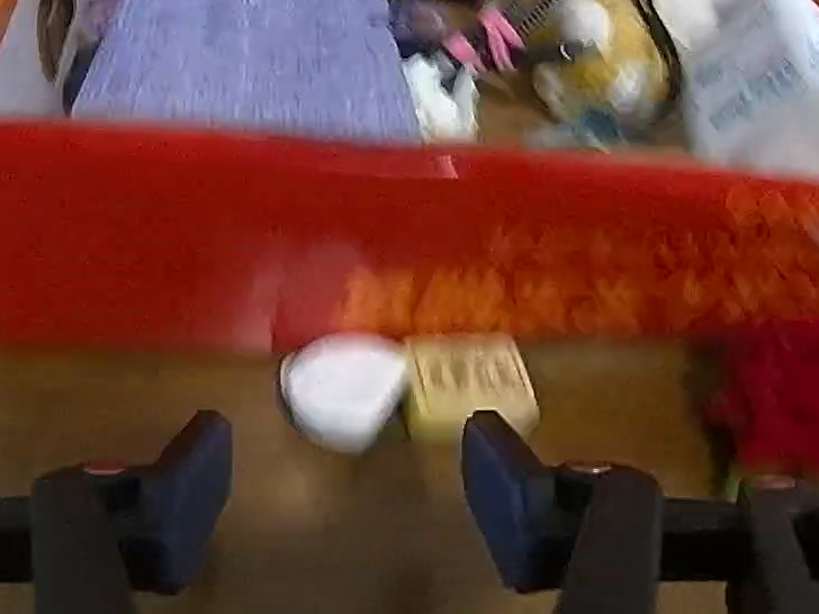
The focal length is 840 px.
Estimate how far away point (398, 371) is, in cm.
19.8
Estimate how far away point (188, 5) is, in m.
0.26
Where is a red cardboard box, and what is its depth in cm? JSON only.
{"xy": [360, 247], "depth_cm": 18.4}
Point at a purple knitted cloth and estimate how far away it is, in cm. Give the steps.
Location: (248, 51)
Endpoints: (94, 23), (399, 49)
Apparent size = sqrt((399 - 94)^2 + (49 - 23)^2) = 306 px
True size: about 9.7 cm
Distance from the camera = focal length * true size / apparent size = 840 * 9.7 / 306 = 26.6 cm
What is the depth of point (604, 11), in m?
0.29
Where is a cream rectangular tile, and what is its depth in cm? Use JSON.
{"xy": [469, 382], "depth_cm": 20.1}
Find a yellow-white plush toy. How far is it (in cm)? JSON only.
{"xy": [619, 23], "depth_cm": 29.2}
